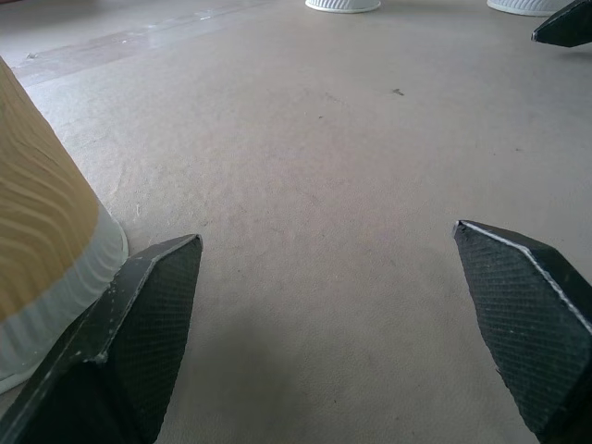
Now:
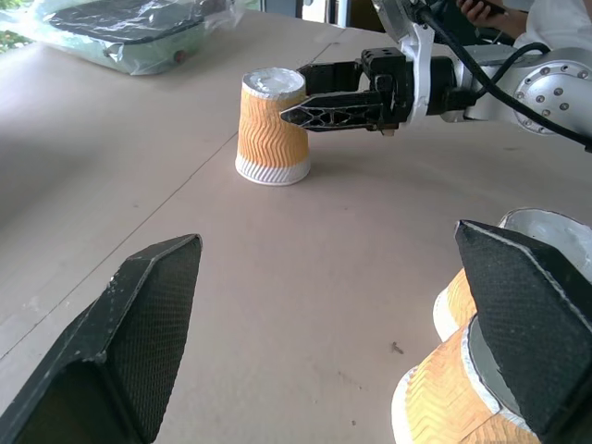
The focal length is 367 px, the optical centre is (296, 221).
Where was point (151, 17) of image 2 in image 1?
out of view
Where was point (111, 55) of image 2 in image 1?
out of view
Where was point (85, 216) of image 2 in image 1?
out of view
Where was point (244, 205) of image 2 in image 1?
out of view
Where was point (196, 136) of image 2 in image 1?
out of view
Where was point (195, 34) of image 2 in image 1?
out of view
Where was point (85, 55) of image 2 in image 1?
out of view
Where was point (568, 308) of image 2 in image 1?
on the gripper
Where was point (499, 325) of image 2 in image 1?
on the gripper
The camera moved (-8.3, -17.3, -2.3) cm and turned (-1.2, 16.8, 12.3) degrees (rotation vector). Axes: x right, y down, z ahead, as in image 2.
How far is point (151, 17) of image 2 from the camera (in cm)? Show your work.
Same point in image 1: out of view, so can't triangulate
Depth by eye ≈ 45.1 cm
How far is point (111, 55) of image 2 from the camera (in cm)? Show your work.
Same point in image 1: out of view, so can't triangulate
Depth by eye ≈ 40.8 cm
